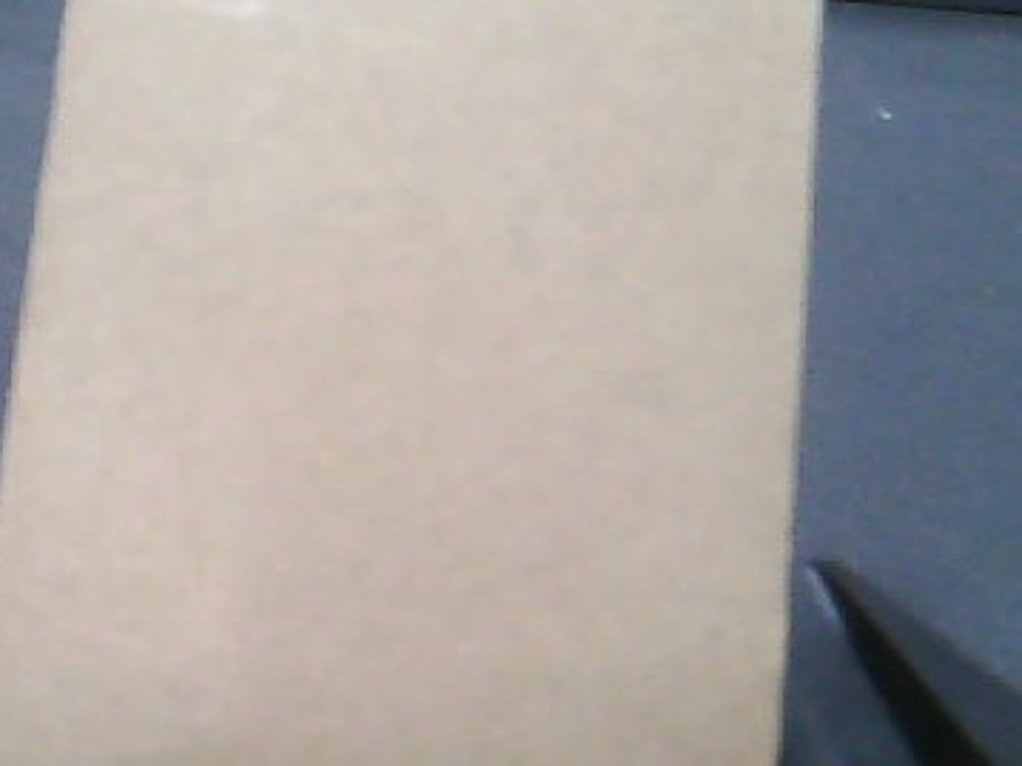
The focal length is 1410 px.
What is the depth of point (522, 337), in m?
0.081
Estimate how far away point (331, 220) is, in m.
0.083
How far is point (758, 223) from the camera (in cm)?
8.3
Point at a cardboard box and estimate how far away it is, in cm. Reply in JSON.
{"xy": [408, 351], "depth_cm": 8.2}
